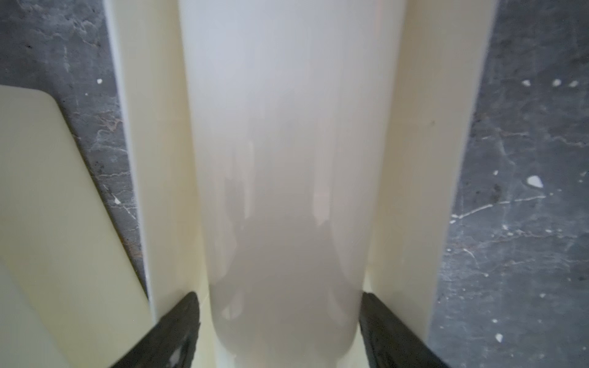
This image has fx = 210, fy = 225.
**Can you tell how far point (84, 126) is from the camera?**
12.3 cm.

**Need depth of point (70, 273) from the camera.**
10.8 cm.

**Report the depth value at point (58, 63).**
11.5 cm.

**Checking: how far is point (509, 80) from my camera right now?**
10.1 cm.

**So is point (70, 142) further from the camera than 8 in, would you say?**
No.

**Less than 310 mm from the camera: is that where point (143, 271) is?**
Yes.

